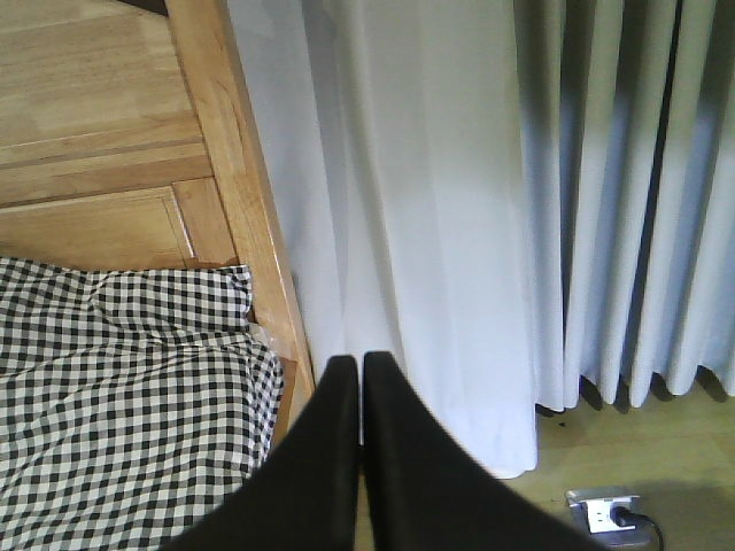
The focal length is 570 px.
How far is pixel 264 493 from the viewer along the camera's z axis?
7.0cm

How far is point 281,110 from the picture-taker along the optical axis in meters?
0.910

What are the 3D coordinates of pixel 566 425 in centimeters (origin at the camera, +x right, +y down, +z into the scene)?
(47.4, 39.1, 128.4)

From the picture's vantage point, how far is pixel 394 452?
0.080 metres

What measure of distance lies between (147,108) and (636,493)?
3.671 ft

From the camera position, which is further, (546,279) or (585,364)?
(585,364)

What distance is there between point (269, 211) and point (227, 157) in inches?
4.01

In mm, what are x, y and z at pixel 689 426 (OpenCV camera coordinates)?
(721, 379, 1238)

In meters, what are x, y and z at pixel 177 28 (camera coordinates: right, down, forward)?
(-0.223, -0.281, 0.723)

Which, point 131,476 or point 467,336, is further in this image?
point 467,336

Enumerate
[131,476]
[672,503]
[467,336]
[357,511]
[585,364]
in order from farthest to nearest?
[585,364]
[672,503]
[467,336]
[131,476]
[357,511]

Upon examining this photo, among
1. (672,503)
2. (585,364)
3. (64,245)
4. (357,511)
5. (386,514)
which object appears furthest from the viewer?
(585,364)

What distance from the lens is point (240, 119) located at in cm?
77.5

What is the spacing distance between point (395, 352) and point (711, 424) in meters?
0.753

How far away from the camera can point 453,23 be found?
2.698ft

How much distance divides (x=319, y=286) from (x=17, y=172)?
48.9cm

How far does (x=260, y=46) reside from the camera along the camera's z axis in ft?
2.872

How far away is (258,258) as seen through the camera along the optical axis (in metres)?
0.873

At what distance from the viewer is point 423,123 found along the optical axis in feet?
2.899

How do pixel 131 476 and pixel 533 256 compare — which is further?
pixel 533 256

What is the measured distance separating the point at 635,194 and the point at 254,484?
1091 millimetres

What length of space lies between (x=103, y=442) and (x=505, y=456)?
29.57 inches

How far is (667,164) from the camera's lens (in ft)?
3.231
